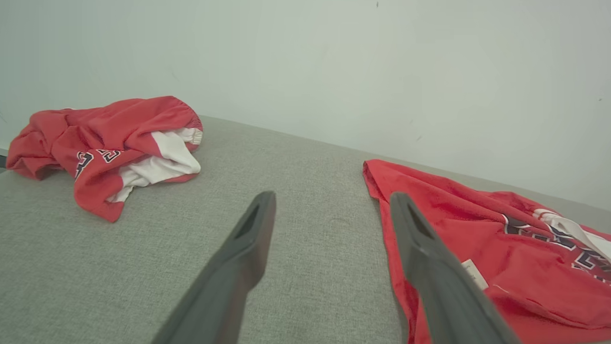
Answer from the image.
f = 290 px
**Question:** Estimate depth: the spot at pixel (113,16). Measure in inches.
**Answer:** 24.7 inches

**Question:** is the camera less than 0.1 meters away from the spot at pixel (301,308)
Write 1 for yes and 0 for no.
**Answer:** 0

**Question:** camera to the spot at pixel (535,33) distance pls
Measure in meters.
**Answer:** 0.568 meters

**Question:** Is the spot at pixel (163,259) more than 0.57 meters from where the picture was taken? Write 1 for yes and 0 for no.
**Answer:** 0

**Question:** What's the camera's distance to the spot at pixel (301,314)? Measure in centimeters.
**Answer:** 20.9 centimeters

